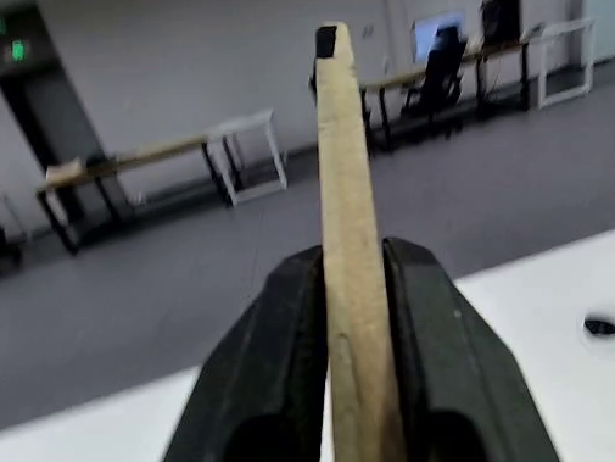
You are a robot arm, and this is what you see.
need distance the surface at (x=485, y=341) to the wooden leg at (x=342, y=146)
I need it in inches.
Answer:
2.4 inches
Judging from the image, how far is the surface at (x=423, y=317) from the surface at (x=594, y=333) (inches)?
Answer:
14.2 inches
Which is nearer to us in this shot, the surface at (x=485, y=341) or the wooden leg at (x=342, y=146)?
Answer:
the surface at (x=485, y=341)
